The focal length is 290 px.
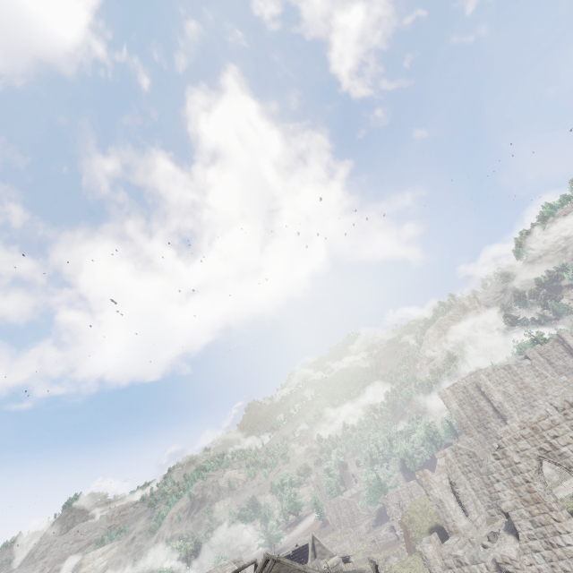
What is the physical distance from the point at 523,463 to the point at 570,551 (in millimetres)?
4084

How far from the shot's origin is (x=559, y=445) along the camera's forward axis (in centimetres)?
1611

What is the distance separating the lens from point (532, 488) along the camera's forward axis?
1661cm

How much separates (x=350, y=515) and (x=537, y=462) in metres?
71.7

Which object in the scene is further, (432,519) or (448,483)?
(432,519)

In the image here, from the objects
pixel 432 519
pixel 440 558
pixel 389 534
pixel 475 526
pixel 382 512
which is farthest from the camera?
pixel 382 512

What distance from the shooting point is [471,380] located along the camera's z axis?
36.7 meters

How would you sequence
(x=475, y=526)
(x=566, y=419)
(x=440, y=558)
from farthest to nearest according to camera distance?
1. (x=475, y=526)
2. (x=440, y=558)
3. (x=566, y=419)

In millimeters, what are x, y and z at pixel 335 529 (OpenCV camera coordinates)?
(12603, 62784, 74000)

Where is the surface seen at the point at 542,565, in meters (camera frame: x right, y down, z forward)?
(14.10, 15.38, 15.80)

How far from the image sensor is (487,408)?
34938 mm

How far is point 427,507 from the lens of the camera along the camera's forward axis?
96.7ft

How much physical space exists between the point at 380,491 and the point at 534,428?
54.2 metres

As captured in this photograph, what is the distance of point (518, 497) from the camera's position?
55.7 feet

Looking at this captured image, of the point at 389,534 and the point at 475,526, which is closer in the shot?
the point at 475,526

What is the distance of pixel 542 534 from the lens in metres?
16.0

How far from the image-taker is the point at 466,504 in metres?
25.5

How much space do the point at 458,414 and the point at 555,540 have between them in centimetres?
2265

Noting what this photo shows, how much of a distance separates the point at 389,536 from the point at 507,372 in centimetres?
3433

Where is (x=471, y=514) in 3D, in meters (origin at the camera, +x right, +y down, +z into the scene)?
(16.20, 19.97, 25.11)

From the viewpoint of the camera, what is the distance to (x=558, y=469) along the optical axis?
27.4m

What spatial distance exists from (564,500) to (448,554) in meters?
10.9

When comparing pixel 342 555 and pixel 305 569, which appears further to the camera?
pixel 342 555
